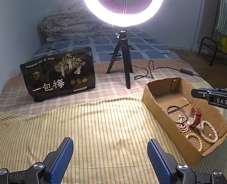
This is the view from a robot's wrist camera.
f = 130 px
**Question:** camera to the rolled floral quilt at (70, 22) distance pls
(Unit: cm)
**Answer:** 96.5

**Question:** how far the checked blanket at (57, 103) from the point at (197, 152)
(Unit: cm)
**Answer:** 41.5

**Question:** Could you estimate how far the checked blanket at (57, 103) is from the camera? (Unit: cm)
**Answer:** 40.0

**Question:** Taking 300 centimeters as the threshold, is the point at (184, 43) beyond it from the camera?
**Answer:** no

